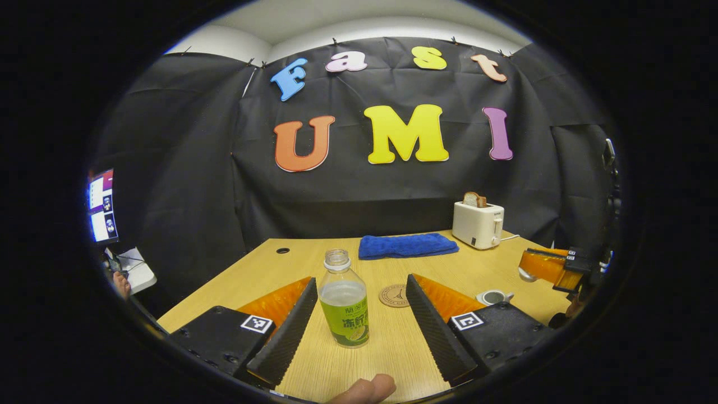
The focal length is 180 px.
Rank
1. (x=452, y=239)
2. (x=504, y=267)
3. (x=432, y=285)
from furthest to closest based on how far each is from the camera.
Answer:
(x=452, y=239) → (x=504, y=267) → (x=432, y=285)

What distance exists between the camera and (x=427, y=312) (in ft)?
0.287

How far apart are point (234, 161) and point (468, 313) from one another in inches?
39.90

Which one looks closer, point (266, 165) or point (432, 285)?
point (432, 285)

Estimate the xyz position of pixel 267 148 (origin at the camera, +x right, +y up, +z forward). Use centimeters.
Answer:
(-43.3, 30.8, 73.6)

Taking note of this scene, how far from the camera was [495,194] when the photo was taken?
628mm

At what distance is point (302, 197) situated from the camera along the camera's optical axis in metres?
0.720

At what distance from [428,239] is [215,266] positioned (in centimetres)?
92.1

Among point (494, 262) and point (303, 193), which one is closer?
point (494, 262)

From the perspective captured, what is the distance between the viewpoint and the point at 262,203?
75.9 cm

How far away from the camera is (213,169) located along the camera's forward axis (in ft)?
2.054

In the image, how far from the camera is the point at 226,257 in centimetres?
65.2

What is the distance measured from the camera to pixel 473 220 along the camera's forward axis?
518 mm

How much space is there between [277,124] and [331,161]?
38.2 centimetres

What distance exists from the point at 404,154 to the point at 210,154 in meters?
0.887

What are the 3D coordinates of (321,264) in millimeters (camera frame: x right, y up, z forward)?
(-109, -197, 499)

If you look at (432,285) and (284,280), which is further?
(284,280)

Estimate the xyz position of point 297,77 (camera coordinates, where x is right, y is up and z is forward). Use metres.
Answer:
(-0.344, 0.818, 0.716)

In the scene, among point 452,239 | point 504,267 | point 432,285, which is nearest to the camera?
point 432,285

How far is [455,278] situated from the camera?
0.369 meters

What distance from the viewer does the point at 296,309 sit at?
0.091 meters

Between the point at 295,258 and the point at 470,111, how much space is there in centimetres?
101.5

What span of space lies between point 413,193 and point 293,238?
0.566 m
